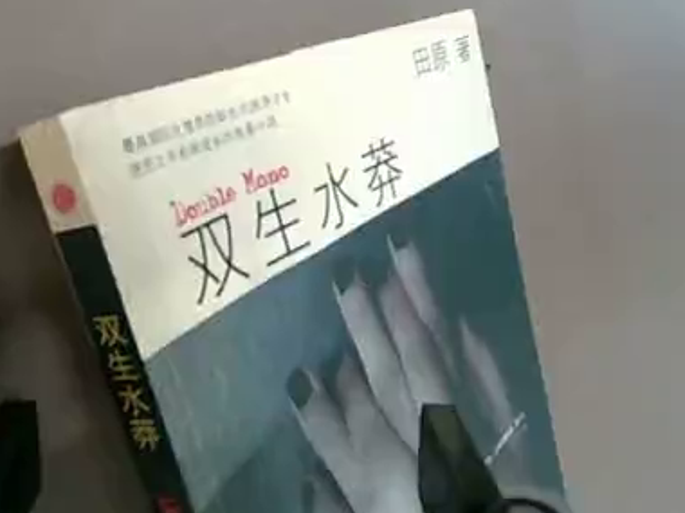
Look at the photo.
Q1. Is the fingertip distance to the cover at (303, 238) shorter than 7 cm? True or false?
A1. true

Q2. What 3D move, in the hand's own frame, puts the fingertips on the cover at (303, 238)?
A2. right: 1.6 cm, up: 3.6 cm and forward: 2.3 cm

